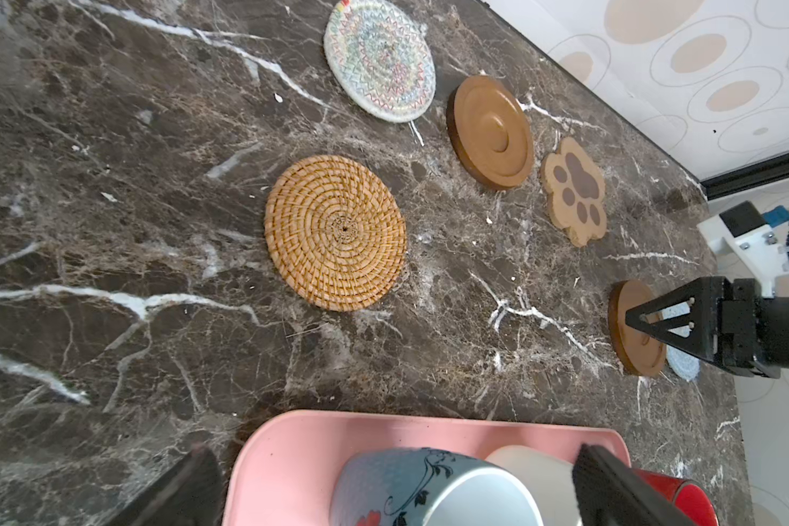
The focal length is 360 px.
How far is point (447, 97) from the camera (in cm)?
34.7
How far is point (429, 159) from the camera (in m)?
0.319
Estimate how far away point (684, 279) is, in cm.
54.5
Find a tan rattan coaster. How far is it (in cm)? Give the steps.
Location: (335, 223)
Endpoints: (286, 170), (383, 294)
Size in pixels = √((383 - 286)² + (294 - 170)²) = 157 px
Physical size ≈ 10.5 cm
Depth = focal length × physical size / size in pixels = 360 × 10.5 / 157 = 24.1 cm
